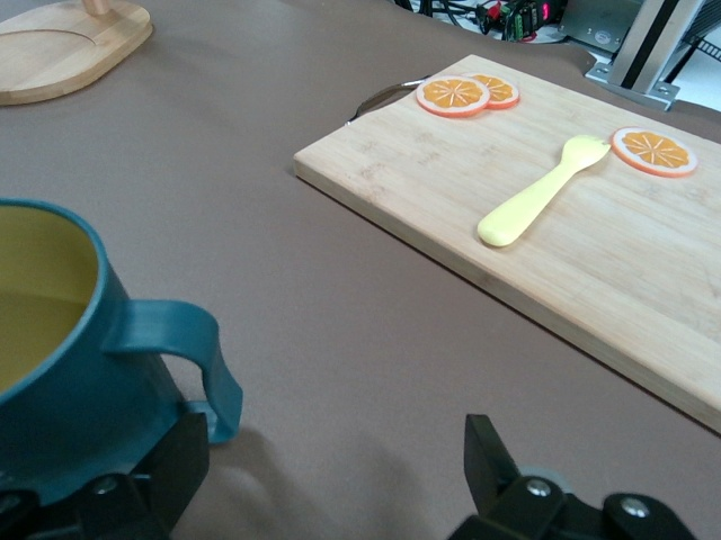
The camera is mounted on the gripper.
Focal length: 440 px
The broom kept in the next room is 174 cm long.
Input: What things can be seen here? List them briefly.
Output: Mug, cutting board, orange slices, yellow utensil, round-edged wooden piece, metal frame, electronics, black gripper fingers
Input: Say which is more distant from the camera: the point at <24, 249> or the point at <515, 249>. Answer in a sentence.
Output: In terms of distance to the camera, between the point at <24, 249> and the point at <515, 249> the larger belongs to the point at <515, 249>.
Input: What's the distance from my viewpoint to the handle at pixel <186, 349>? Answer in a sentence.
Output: The handle at pixel <186, 349> lies at roughly 12.3 cm from the camera.
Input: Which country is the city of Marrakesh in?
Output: Marrakesh is in Morocco.
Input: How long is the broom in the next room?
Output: The broom is 174 cm long.
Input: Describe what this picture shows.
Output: A robot gripper's view of a grey tabletop with a blue mug on the left and a wooden cutting board on the right holding orange slices and a pale yellow utensil.
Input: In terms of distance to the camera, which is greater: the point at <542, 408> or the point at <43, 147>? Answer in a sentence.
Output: Between the point at <542, 408> and the point at <43, 147>, the greater distance from the camera belongs to the point at <43, 147>.
